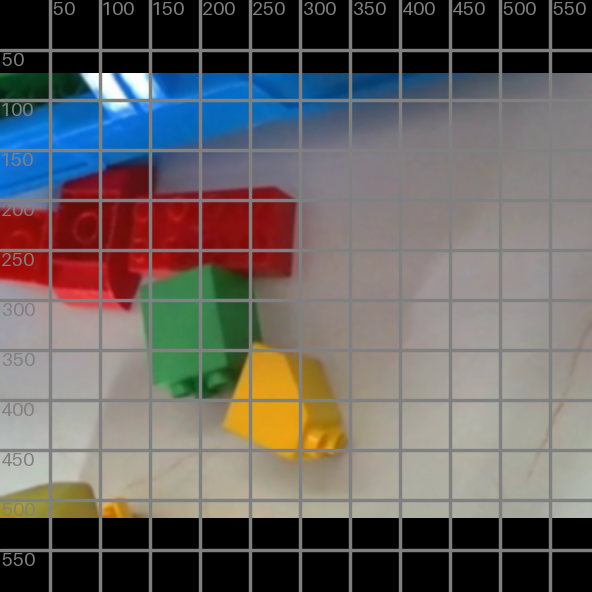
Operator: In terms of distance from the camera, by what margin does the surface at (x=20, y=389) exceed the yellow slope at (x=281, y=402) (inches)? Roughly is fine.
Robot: Approximately 3 in
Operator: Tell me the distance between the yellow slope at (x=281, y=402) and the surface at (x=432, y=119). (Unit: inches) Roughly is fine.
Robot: Approximately 5 in
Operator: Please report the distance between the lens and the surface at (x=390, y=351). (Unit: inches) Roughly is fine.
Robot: Approximately 10 in
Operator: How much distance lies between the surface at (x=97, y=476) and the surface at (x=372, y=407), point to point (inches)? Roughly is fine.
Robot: Approximately 5 in
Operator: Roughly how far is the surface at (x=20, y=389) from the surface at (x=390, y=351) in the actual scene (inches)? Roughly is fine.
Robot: Approximately 7 in
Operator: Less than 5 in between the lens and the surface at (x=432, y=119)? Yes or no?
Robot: No
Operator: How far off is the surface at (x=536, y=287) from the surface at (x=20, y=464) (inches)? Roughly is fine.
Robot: Approximately 9 in
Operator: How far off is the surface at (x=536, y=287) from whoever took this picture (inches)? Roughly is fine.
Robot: Approximately 10 in
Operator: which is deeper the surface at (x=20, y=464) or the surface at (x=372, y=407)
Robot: The surface at (x=20, y=464)
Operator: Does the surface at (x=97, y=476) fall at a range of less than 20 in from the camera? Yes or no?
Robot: Yes
